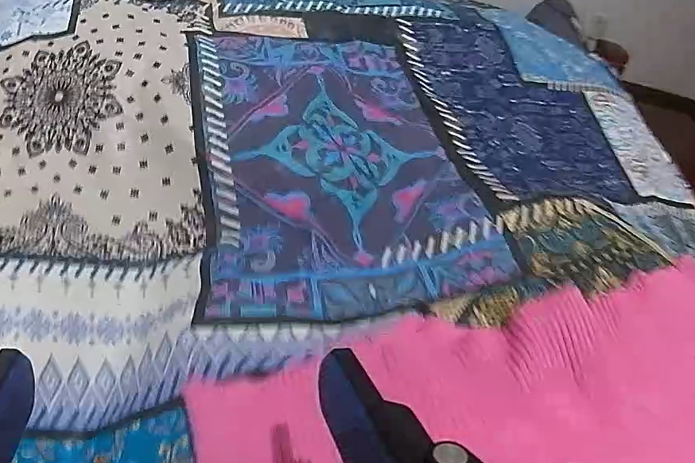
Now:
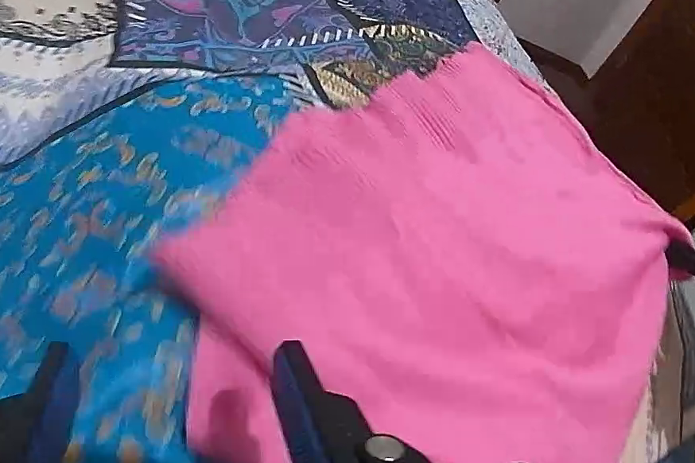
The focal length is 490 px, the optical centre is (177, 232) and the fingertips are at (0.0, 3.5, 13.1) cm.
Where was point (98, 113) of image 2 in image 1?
[179, 402]
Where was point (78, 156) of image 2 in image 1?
[157, 461]
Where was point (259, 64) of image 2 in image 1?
[379, 301]
